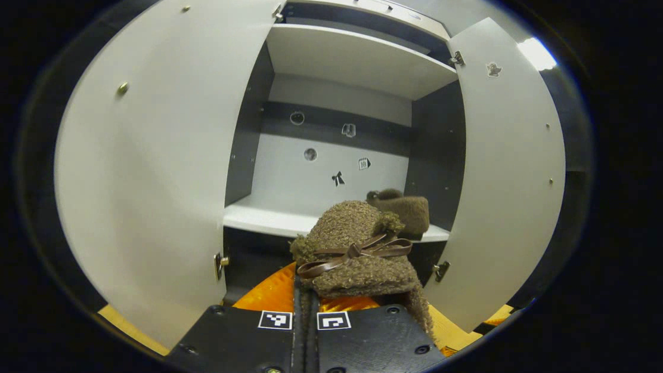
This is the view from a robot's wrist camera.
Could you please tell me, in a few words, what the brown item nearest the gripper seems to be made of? Fuzzy, textured fabric
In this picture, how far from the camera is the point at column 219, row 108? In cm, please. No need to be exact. 19 cm
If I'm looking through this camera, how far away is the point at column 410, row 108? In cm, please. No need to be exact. 58 cm
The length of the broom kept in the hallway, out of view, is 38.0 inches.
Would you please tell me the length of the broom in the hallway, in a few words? 38.0 inches
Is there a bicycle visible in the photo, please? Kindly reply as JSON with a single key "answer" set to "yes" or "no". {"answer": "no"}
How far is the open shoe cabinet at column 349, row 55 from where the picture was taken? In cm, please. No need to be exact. 36 cm
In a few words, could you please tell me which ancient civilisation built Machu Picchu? The Inca civilisation
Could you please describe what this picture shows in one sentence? A wide-angle view from a gripper shows a fuzzy brown item with a bow held in front of an open white cabinet with dark inner panels and a few small stickers.
